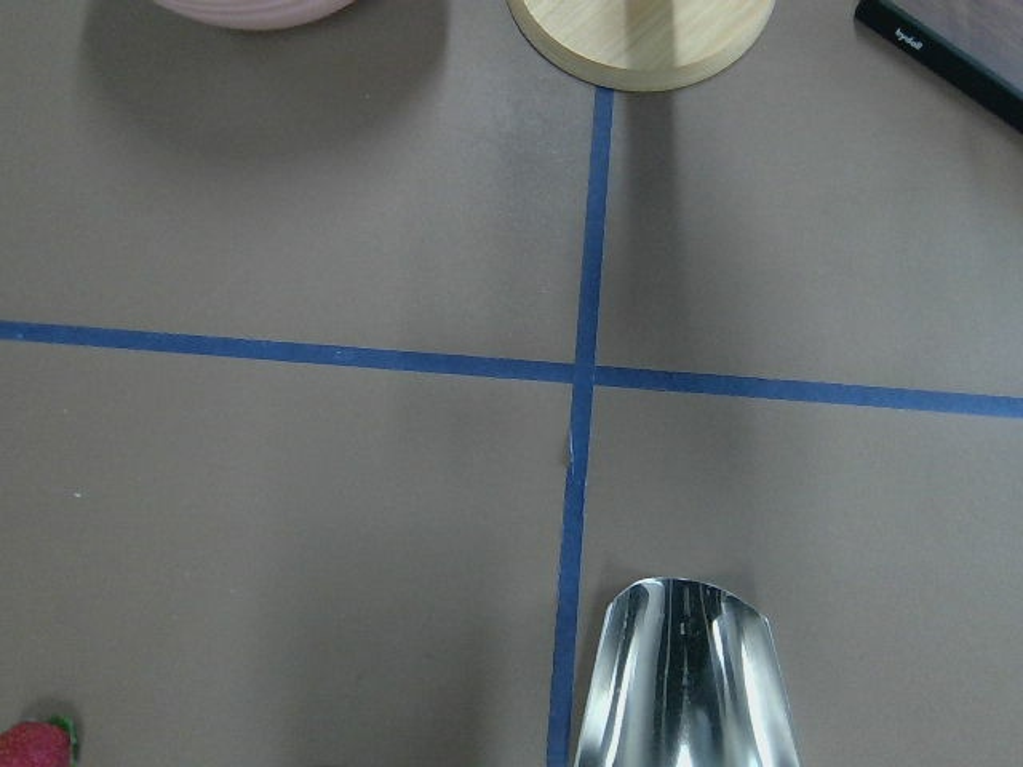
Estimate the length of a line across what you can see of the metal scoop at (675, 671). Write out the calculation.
Physical span ≈ 8.3 cm
Edges: (592, 671), (779, 671)
Span in pixels = 779 − 592 = 187 px
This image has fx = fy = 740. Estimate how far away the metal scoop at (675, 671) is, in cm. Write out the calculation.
Distance from the camera = focal length × physical span / span in pixels = 740 × 8.3 / 187 = 32.8 cm
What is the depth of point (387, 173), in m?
0.39
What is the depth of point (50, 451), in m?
0.36
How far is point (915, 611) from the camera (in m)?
0.34
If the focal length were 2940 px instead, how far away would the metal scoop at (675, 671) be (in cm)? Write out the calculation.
Distance from the camera = focal length × physical span / span in pixels = 2940 × 8.3 / 187 = 130.5 cm
